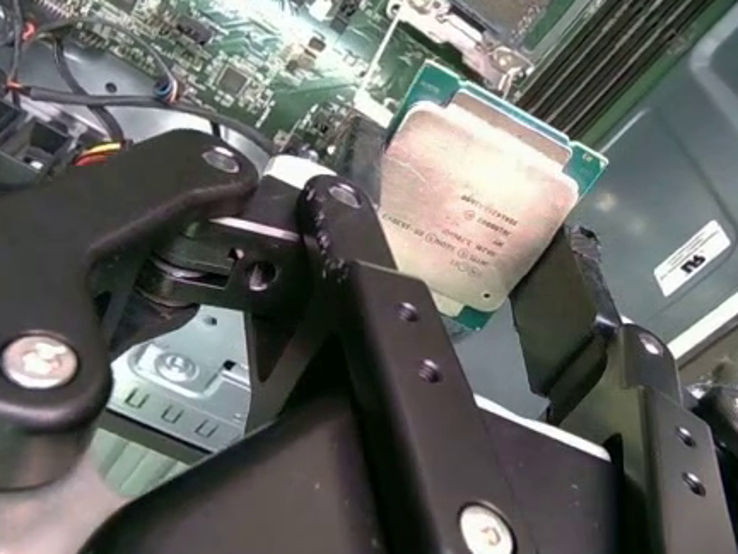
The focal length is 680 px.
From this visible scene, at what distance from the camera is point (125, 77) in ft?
1.107

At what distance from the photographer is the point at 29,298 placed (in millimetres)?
71

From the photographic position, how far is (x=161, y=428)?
361 mm

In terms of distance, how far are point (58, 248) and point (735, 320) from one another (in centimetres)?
19.4

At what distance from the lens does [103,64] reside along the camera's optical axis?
336 millimetres

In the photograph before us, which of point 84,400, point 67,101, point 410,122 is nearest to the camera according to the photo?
point 84,400

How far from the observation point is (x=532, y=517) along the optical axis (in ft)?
0.251

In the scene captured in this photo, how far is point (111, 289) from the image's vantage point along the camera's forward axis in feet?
0.309

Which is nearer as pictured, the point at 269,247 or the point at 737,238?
the point at 269,247

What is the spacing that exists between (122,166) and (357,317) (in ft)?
0.132

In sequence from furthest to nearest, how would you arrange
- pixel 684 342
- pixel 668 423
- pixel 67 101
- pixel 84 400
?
pixel 67 101
pixel 684 342
pixel 668 423
pixel 84 400

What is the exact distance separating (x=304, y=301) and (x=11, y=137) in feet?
0.719

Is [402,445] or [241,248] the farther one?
[241,248]

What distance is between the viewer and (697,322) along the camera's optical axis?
0.206m

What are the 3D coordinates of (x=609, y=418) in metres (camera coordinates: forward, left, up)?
(0.104, -0.037, -0.022)

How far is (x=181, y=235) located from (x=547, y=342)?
0.076 metres

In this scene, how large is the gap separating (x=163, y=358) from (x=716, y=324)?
9.50 inches

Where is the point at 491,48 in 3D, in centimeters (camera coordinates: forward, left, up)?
(30.1, -5.6, 10.4)

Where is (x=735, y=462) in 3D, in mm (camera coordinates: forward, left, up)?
(107, -60, -30)

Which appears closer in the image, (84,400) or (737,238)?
(84,400)

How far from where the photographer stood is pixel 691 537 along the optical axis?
7.5 centimetres

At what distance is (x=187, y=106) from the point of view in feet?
1.071

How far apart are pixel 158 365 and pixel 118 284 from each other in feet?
0.819
